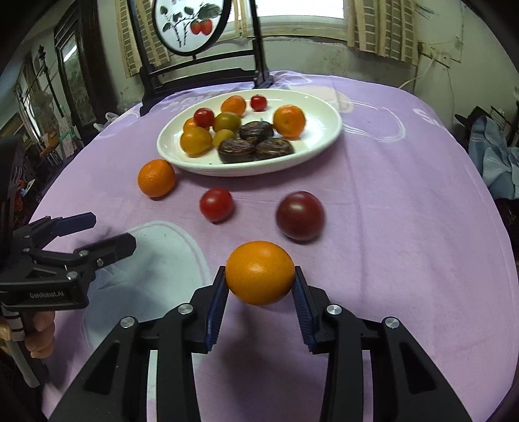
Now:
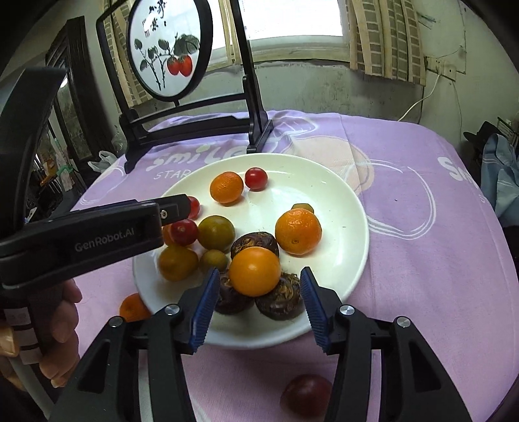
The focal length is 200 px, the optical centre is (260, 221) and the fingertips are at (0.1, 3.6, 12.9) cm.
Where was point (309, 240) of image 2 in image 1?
[297, 123]
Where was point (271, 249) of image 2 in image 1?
[269, 129]
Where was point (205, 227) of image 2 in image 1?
[219, 118]
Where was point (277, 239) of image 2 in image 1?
[273, 124]
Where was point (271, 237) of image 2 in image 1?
[270, 124]
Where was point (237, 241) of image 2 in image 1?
[244, 125]
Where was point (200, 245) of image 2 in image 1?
[213, 131]
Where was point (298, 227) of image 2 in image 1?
[289, 113]
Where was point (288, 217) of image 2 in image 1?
[281, 109]
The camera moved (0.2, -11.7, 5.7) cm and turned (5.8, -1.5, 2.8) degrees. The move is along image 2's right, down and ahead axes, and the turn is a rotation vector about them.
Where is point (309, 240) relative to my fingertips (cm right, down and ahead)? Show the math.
Match in image 1: (297, 123)
Lens distortion: too large to triangulate
Depth by eye ≈ 17.3 cm
Right of the camera = (x − centre x) × depth / focal length = (309 − 260) × 17.3 / 200 = 4.2 cm
Down from the camera = (y − centre y) × depth / focal length = (240 − 221) × 17.3 / 200 = 1.6 cm
Offset = (right, down, depth) − fingertips = (4.2, 1.6, 17.3) − (0.1, 3.6, 12.9) = (4.1, -2.0, 4.4) cm
Between the fingers? no
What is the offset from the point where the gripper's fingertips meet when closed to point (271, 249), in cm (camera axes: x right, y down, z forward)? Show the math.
Match in image 1: (269, 129)
Lens distortion: too large to triangulate
Depth by eye ≈ 17.6 cm
Right of the camera = (x − centre x) × depth / focal length = (271 − 260) × 17.6 / 200 = 1.0 cm
Down from the camera = (y − centre y) × depth / focal length = (249 − 221) × 17.6 / 200 = 2.5 cm
Offset = (right, down, depth) − fingertips = (1.0, 2.5, 17.6) − (0.1, 3.6, 12.9) = (0.9, -1.1, 4.7) cm
Between the fingers? no
